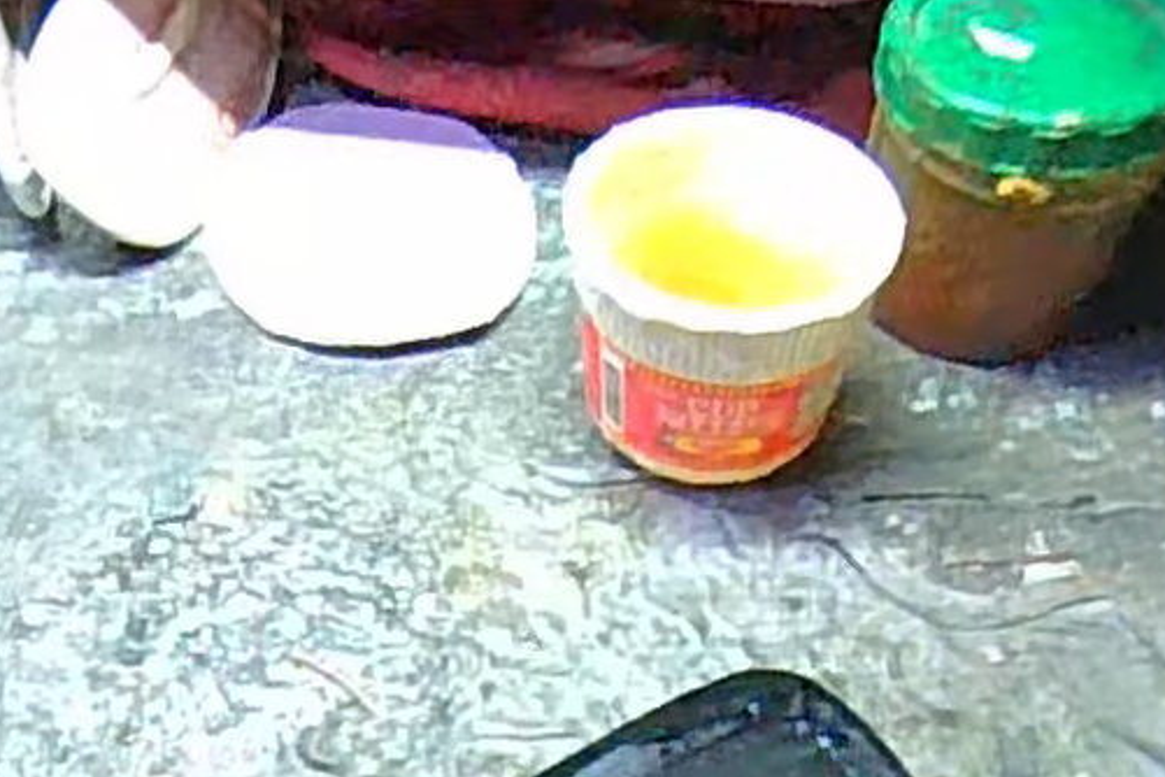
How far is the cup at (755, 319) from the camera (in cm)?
47.0
